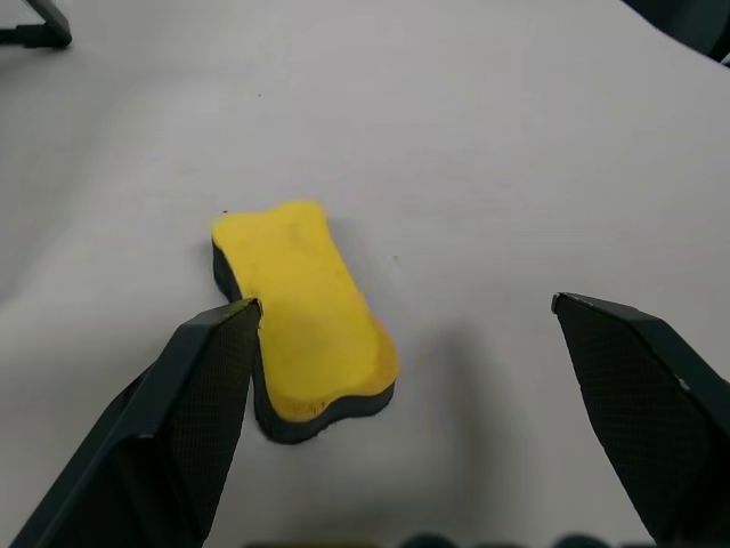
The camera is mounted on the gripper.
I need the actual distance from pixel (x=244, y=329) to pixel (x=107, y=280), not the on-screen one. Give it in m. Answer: Roughly 0.069 m.
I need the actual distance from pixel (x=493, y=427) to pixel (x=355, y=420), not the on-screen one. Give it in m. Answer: Roughly 0.036 m.
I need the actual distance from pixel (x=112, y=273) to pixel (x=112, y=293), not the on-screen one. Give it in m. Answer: Roughly 0.008 m.
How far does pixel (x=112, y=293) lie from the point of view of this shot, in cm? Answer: Roughly 13.2 cm.
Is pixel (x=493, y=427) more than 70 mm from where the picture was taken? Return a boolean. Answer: True
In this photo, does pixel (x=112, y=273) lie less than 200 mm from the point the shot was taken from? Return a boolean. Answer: True
